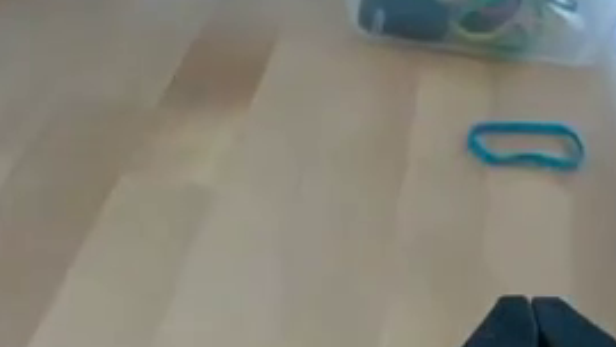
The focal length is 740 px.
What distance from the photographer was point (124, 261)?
0.358 metres

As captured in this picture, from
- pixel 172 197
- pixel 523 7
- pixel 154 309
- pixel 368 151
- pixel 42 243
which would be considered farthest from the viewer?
pixel 523 7

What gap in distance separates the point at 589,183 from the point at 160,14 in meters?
0.291

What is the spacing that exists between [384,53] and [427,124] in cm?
7.1

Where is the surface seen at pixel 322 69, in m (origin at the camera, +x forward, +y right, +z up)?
(0.474, 0.011, 0.065)

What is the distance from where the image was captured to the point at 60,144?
0.409 m

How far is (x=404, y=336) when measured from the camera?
1.105ft

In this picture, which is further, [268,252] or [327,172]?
[327,172]

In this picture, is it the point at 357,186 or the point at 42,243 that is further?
the point at 357,186

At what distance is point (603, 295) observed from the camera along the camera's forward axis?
1.181 feet

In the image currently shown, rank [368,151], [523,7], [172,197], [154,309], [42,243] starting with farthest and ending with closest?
[523,7] > [368,151] > [172,197] > [42,243] > [154,309]

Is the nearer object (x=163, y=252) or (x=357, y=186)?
(x=163, y=252)

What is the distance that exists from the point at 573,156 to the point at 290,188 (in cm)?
17.6

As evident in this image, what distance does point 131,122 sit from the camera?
426 mm

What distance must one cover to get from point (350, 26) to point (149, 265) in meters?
0.235

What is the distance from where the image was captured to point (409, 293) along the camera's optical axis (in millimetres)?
354

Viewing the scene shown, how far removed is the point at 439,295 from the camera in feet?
1.162

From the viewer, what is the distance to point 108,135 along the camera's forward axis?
418 mm

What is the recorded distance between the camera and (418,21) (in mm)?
486

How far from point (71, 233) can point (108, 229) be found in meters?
0.016

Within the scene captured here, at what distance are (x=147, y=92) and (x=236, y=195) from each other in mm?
94

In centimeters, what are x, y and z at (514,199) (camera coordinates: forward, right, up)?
(40.4, 11.7, -1.5)

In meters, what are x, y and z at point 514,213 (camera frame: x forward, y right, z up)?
(0.397, 0.115, -0.022)
